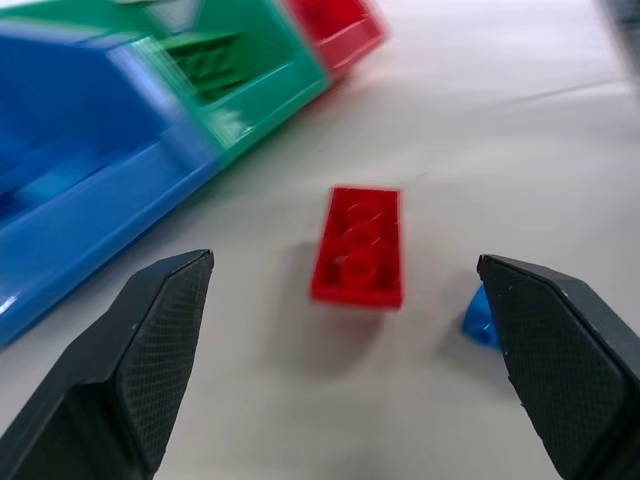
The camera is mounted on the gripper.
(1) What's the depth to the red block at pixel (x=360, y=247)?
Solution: 15.2 centimetres
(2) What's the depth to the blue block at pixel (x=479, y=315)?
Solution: 13.5 centimetres
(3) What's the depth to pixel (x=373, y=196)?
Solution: 17.5 centimetres
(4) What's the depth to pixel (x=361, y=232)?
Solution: 15.8 centimetres
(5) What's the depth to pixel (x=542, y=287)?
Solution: 7.6 centimetres
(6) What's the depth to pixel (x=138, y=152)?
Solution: 16.4 centimetres
